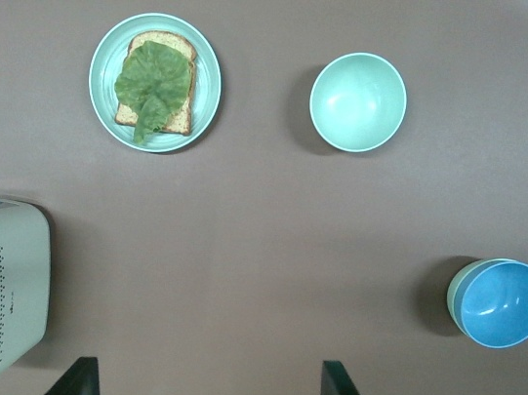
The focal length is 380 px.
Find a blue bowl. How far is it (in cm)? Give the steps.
Position in the image: (504, 303)
Opposite edges: (494, 258), (494, 348)
Apparent size = 348 - 258 = 90 px
Actual size ≈ 13.7 cm
Depth = focal length × actual size / apparent size = 380 × 13.7 / 90 = 57.8 cm
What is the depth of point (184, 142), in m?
0.576
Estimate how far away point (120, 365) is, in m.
0.662
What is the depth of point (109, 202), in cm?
61.6
